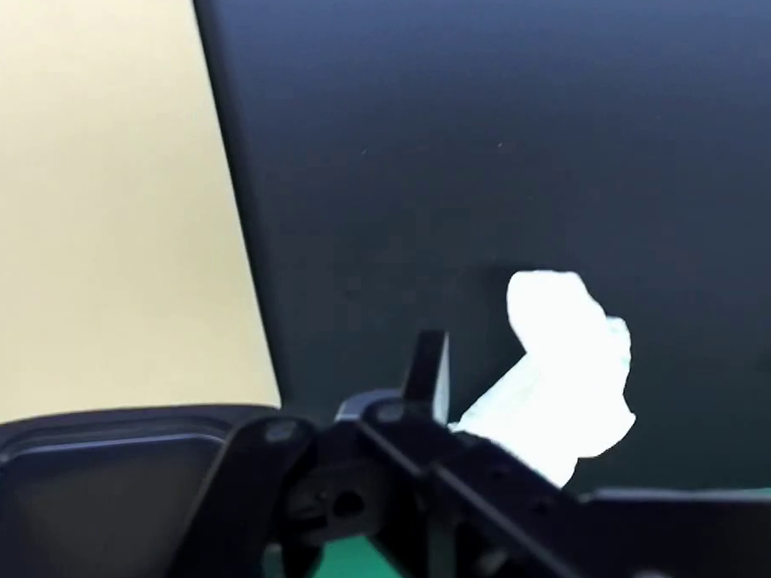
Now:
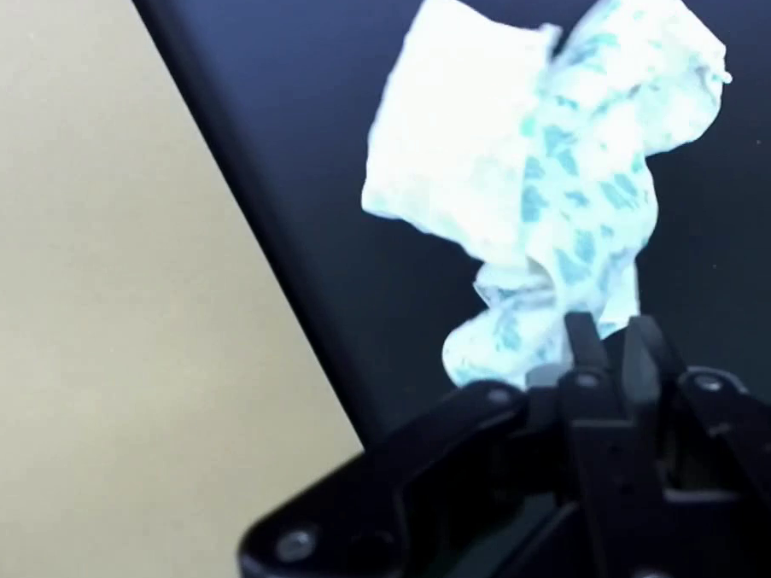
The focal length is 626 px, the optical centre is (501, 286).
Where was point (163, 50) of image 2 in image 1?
[203, 44]
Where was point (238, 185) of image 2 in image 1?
[224, 129]
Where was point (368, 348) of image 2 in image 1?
[275, 244]
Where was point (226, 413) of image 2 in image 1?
[174, 258]
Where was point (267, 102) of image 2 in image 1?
[256, 89]
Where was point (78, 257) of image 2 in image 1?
[112, 141]
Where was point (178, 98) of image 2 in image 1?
[204, 72]
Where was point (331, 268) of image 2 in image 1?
[266, 191]
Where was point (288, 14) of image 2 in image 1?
[282, 47]
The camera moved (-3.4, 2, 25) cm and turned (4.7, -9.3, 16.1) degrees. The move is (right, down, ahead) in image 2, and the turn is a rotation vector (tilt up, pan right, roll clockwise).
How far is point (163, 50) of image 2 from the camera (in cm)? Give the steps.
Same point in image 1: (203, 44)
Lens distortion: small
Without the rotation = (203, 44) rotated by (-4.7, 9.3, -16.1) degrees = (281, 184)
Shift in y = 184 - 50 = 134 px
Pixels from centre = 184 - 286 = -102 px
Depth = (focal length * move down - pixels from centre * move ahead) / shift = (626 * 2 - (-102) * 25) / 134 = (1252 - (-2550)) / 134 = 3802 / 134 = 28.4 cm
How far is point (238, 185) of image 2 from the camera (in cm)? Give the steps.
Same point in image 1: (224, 129)
Lens distortion: small
Without the rotation = (224, 129) rotated by (-4.7, 9.3, -16.1) degrees = (317, 253)
Shift in x = 317 - 238 = 79 px
Pixels from centre = 317 - 501 = -184 px
Depth = (focal length * move right - pixels from centre * move ahead) / shift = (626 * (-3.4) - (-184) * 25) / 79 = (-2128.4 - (-4600)) / 79 = 2471.6 / 79 = 31.3 cm
